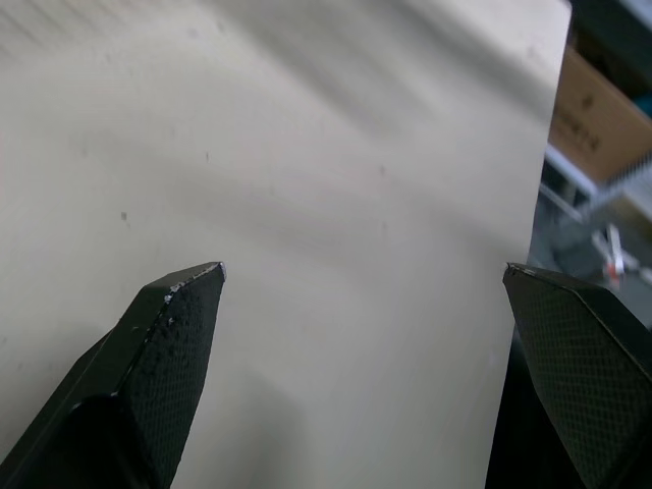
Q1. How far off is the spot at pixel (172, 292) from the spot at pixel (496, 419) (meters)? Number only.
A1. 0.146

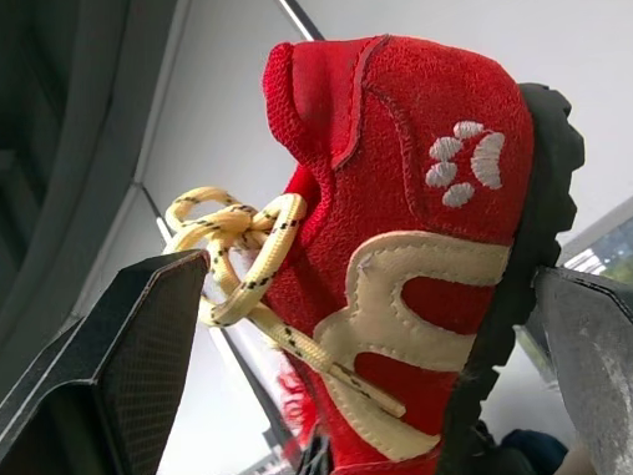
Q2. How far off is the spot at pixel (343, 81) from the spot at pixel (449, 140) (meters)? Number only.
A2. 0.025

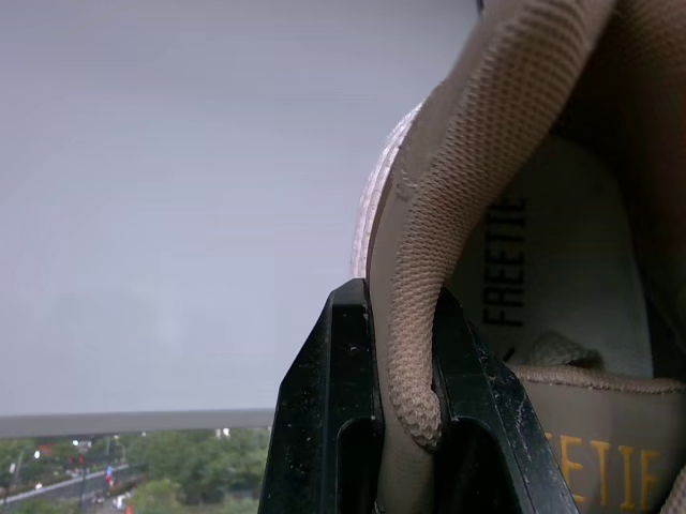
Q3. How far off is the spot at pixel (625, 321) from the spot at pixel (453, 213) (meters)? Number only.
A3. 0.073

